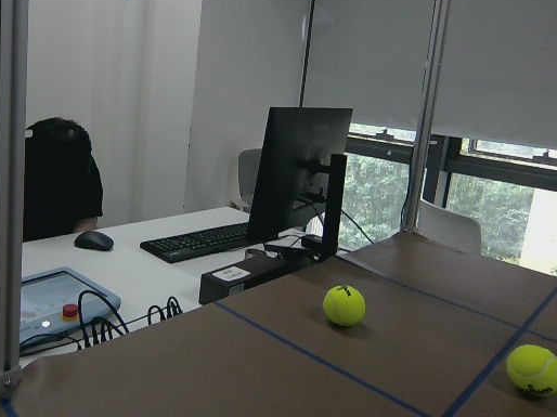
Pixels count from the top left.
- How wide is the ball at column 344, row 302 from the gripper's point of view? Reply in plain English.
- Probably around 6.8 cm.
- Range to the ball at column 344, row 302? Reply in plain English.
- Its depth is about 84.4 cm.
